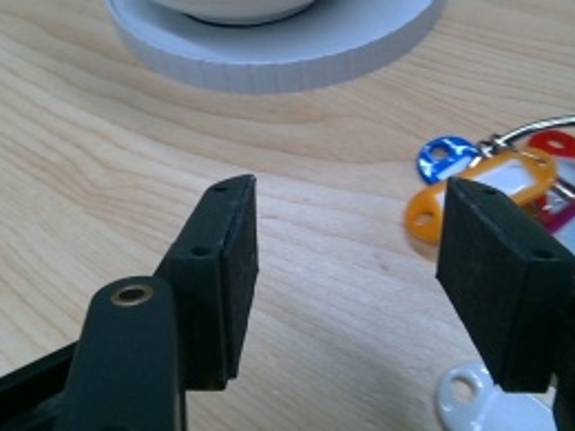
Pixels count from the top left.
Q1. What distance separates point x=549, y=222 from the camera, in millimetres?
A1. 151 millimetres

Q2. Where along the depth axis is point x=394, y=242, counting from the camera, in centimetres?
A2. 15.6 centimetres

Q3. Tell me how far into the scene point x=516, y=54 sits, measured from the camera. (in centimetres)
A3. 20.1 centimetres

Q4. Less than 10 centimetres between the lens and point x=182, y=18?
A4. no

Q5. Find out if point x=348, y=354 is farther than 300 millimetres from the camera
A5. no

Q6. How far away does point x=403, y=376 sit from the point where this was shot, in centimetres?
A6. 13.2 centimetres

